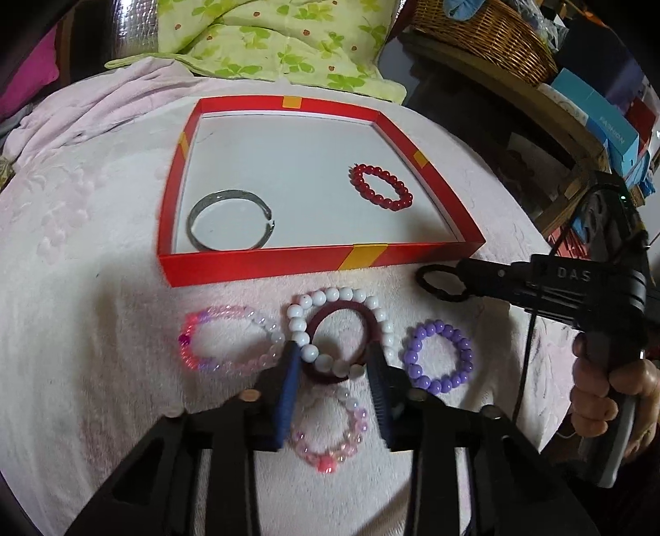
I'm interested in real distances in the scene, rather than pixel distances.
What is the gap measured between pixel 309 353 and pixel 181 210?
0.139 meters

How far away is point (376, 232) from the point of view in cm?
20.5

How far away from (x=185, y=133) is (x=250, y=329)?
0.195m

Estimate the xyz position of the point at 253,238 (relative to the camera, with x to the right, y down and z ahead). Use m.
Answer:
(-0.052, -0.031, 0.167)

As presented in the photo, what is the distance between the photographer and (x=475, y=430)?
0.056 m

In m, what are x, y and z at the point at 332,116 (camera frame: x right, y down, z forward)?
(0.004, -0.241, 0.309)

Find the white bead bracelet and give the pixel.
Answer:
(330,297)

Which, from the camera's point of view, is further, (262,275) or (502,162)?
(502,162)

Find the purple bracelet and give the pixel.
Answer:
[439, 359]

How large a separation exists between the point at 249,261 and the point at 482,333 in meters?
0.190

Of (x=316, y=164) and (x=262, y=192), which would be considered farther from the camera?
(x=316, y=164)

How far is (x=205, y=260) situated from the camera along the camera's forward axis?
125 mm

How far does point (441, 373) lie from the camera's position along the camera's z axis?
155 mm

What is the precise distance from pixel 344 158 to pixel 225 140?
5.20 inches

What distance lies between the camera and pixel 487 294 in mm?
160

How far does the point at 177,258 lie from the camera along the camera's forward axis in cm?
11.5

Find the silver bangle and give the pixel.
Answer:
(229,225)

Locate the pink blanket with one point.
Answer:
(83,289)

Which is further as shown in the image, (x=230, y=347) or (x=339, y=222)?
(x=339, y=222)

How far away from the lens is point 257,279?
0.515 ft

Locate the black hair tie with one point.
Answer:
[441, 283]

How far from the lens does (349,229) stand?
0.647ft

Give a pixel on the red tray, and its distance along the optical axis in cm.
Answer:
(264, 266), 14.7 cm
